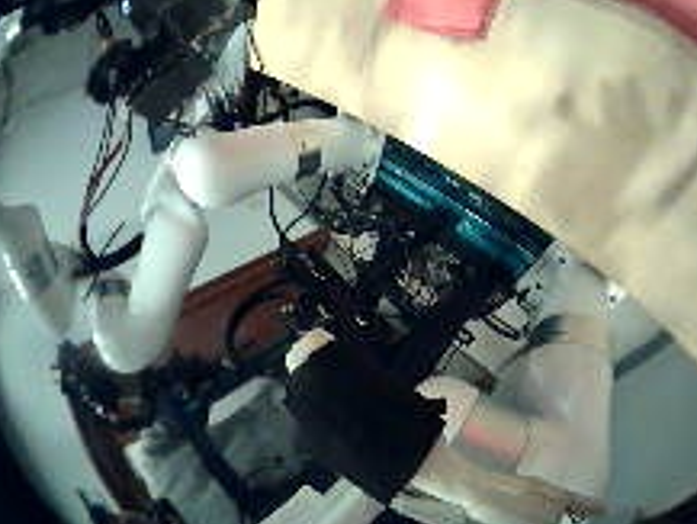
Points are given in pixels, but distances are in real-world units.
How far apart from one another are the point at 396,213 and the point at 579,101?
0.36 meters

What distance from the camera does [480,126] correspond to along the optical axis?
0.23 meters

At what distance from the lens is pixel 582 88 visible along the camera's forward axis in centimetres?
12.6

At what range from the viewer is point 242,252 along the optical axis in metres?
1.69

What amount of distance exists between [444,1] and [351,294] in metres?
0.35

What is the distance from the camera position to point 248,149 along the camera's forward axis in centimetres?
28.3

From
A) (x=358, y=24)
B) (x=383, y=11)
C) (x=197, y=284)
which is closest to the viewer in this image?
(x=383, y=11)

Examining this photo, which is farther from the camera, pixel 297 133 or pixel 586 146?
pixel 297 133

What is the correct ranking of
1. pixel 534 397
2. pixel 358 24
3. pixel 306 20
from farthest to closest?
1. pixel 306 20
2. pixel 358 24
3. pixel 534 397

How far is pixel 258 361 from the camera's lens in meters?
0.61

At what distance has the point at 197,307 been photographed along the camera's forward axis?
1404mm

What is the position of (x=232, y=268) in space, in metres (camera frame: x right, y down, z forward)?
(-0.786, 0.065, 1.606)

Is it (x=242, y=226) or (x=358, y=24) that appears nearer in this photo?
(x=358, y=24)

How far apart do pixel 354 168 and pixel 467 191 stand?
23.3 centimetres

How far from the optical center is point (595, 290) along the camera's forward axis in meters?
0.19

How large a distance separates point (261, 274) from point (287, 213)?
0.63 m

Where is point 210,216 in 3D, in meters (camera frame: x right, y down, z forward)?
(-1.120, -0.316, 1.812)

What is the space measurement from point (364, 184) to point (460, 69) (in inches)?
11.66

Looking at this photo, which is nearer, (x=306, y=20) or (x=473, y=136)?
(x=473, y=136)

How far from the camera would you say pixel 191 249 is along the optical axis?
12.89 inches

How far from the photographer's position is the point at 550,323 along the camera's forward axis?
19.4 centimetres

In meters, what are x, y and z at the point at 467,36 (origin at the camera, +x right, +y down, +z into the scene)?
(0.130, -0.248, 0.175)

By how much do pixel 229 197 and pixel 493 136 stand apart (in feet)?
1.09
